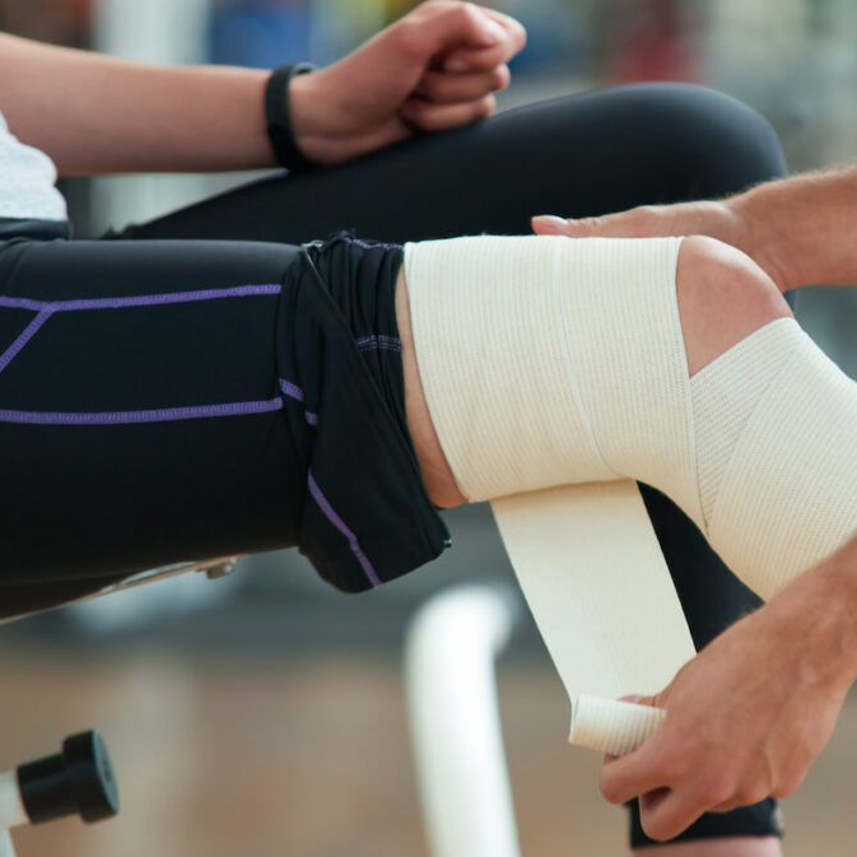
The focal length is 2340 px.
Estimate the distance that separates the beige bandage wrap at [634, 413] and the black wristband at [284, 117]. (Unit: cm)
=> Around 35.6 cm
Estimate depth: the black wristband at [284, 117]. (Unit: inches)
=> Around 50.9 in
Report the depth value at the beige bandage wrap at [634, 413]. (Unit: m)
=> Around 1.045 m
